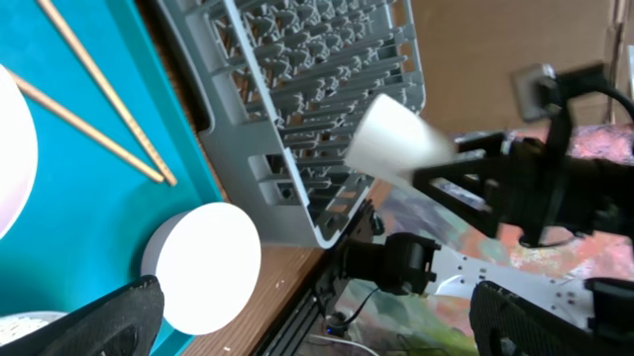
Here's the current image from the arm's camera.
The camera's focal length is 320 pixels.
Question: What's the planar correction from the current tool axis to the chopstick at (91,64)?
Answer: 18.1 centimeters left and 4.2 centimeters up

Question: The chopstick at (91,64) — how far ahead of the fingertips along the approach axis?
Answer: Roughly 19.8 centimeters

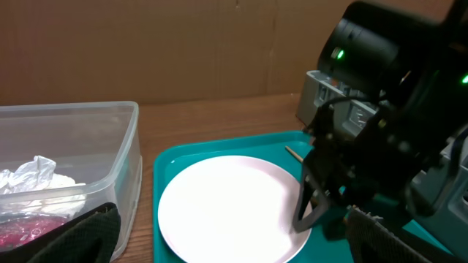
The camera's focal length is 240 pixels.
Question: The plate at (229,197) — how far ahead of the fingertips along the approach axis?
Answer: Roughly 17.9 centimeters

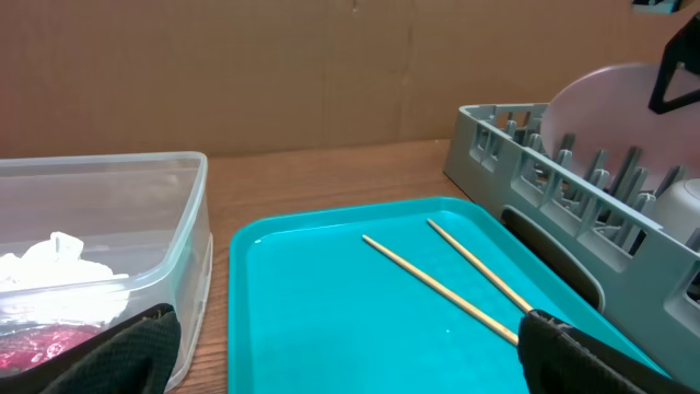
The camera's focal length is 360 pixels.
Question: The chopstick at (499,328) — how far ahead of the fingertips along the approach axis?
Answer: Roughly 15.0 centimeters

